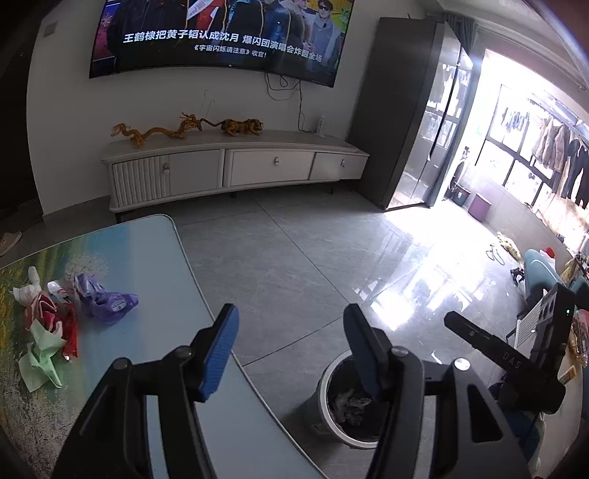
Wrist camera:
From the camera's point of view, which is nearer: the purple bag @ [103, 299] or the low white TV cabinet @ [235, 165]?
A. the purple bag
B. the low white TV cabinet
A.
How far back from the lens is pixel [143, 357]?
A. 2 inches
B. 4 inches
C. 8 inches
C.
From the camera's point of view, is the table @ [158, 279] or the round white bin @ [348, 401] farther away?
A. the round white bin
B. the table
A.
At what distance from the camera does pixel [420, 115] appear?
A. 29 inches
B. 48 inches
C. 78 inches
B.
Identify whichever of pixel [430, 214] and pixel [367, 136] lies farther from the camera.
A. pixel [430, 214]
B. pixel [367, 136]
A.
Say the depth of pixel [148, 234].
A. 13 inches
B. 22 inches
A.
Which object lies further away from the lens, pixel [296, 101] or pixel [143, 195]?
A. pixel [296, 101]
B. pixel [143, 195]
A.
